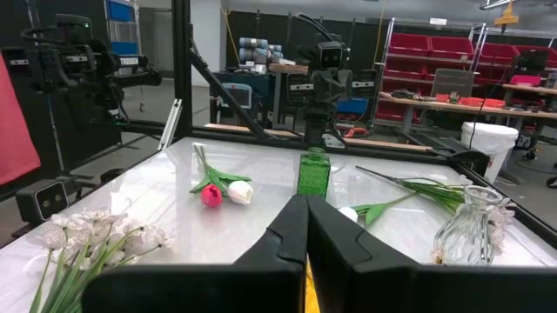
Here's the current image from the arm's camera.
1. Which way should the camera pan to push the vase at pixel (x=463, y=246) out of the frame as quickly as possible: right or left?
Left
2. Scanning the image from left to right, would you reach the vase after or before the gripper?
After
